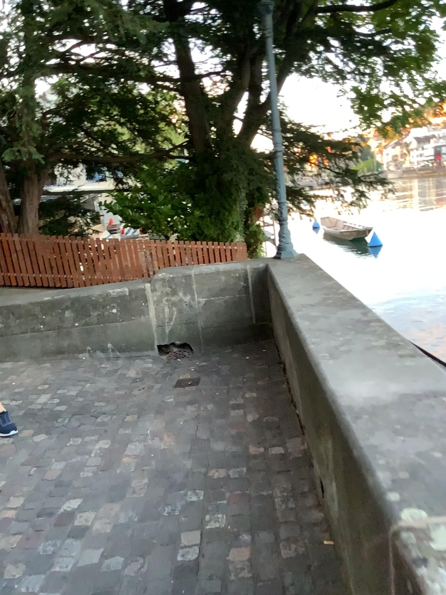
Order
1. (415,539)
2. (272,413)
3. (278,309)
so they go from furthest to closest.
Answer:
(278,309), (272,413), (415,539)

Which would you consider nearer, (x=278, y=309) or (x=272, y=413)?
(x=272, y=413)

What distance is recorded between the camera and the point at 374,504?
116 centimetres

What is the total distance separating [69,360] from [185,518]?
2950 mm

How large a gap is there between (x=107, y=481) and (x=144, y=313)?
2455 millimetres

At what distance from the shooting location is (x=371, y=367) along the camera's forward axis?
190 centimetres

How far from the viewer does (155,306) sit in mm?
4945

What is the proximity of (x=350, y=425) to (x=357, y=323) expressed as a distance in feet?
3.39

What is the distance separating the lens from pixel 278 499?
2.30 m

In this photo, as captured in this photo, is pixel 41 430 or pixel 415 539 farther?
pixel 41 430

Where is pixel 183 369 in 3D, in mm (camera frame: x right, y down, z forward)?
(-341, 697, 4387)

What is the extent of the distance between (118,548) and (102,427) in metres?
1.29

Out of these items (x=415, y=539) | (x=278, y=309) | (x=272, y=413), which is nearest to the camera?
(x=415, y=539)

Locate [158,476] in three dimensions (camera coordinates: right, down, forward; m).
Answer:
(-0.34, 0.99, 2.63)

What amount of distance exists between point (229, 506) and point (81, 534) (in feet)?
2.22

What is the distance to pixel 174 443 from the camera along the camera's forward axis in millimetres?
2992

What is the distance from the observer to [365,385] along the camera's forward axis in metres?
1.73

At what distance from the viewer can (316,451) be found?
237 cm

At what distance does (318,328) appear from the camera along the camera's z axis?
8.14 ft

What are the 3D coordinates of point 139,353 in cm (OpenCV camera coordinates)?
(-83, 62, 496)

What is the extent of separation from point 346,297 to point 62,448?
1.98m

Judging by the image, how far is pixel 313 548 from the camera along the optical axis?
1961 millimetres
